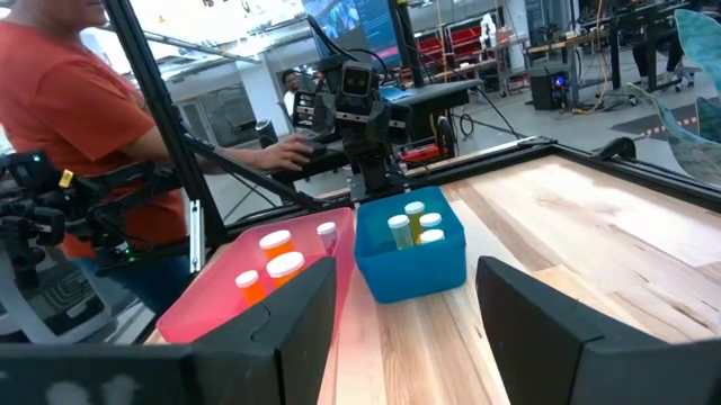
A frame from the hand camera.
- left or right to line up w/ the pink bin seen at (211,303)?
- left
- In the end effector's frame, what displacement reaches the blue bin seen at (414,271)? Roughly is fine.
- 0.05 meters right; 0.15 meters down; 0.26 meters forward
- In image space from the wrist cam, does the gripper go up or down toward the pink bin seen at (211,303)?
- down
- In image terms, is the white cap seen at (288,262) left of the end effector? (Y/N)
- Y
- if the hand moves 0.15 meters straight ahead, does it still fall short of the white cap seen at (288,262)
(Y/N)
- Y
